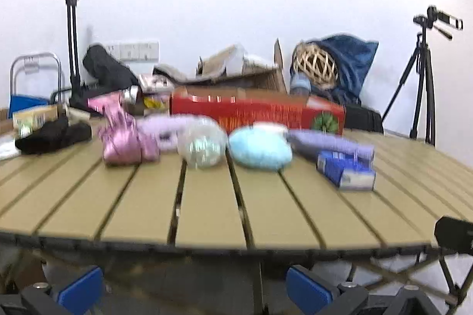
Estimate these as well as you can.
If the pink satin pouch at (127, 144) were picked up and set down at the blue plush at (256, 148), it would have traveled across the image to the right.
Measured against the pink satin pouch at (127, 144), the black cloth at (54, 136) falls to the left in the image.
